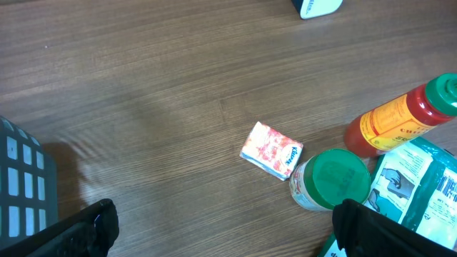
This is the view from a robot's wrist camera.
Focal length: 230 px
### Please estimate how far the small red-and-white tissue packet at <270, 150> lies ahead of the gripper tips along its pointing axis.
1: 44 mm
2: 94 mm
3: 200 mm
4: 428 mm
3

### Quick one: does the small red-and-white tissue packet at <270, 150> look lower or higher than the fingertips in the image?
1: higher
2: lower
1

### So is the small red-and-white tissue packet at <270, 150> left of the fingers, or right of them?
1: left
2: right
2

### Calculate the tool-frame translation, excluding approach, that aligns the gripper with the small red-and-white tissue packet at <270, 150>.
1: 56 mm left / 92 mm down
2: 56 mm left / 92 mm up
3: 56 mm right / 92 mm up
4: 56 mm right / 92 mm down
4

